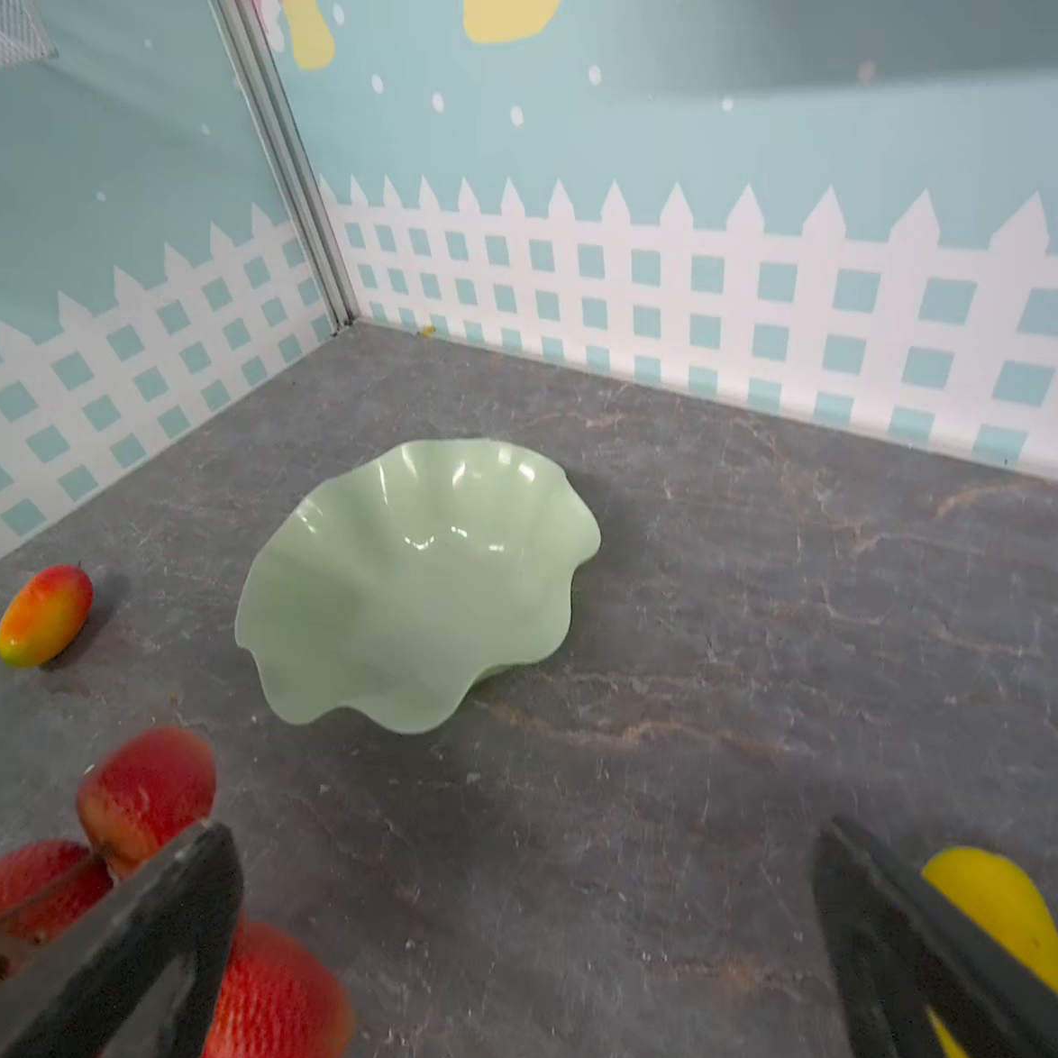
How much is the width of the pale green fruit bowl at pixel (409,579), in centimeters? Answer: approx. 21.6 centimeters
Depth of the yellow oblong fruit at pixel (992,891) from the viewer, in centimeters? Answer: approx. 22.6 centimeters
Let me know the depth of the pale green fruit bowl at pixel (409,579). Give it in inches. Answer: approx. 17.6 inches
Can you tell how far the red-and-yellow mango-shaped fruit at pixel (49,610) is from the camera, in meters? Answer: approx. 0.449 meters
